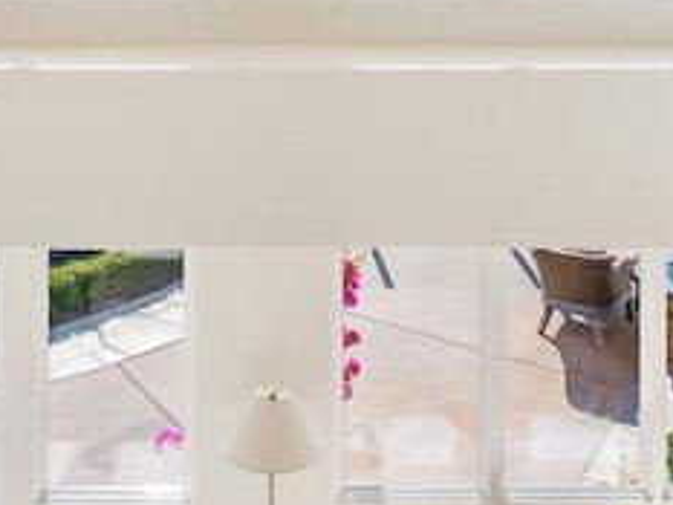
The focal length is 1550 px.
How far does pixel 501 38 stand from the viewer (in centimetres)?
697

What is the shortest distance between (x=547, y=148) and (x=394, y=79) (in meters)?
0.68

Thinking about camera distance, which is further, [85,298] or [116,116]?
[85,298]

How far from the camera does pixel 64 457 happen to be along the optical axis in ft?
24.4

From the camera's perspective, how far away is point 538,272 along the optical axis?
7359 millimetres

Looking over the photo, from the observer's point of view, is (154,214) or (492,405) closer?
(154,214)

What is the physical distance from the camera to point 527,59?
657cm

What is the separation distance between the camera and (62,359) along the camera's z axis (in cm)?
736

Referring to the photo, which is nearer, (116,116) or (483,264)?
(116,116)

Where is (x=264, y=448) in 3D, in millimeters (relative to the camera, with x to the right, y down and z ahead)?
(-310, 833, 6652)

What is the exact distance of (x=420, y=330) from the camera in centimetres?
737

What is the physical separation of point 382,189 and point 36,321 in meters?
2.00

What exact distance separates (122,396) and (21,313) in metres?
0.63

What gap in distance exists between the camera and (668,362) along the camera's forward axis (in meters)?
7.43

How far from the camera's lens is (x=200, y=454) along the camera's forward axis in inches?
285

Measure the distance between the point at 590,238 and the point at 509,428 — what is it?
4.93ft

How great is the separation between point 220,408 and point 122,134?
5.27ft

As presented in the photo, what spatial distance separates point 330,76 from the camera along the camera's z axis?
6.12m

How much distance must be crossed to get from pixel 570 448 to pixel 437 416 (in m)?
0.66

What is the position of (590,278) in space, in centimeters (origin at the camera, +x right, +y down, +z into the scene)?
(119, 12, 734)

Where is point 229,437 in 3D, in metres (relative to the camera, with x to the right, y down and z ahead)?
(-0.48, 0.82, 6.98)
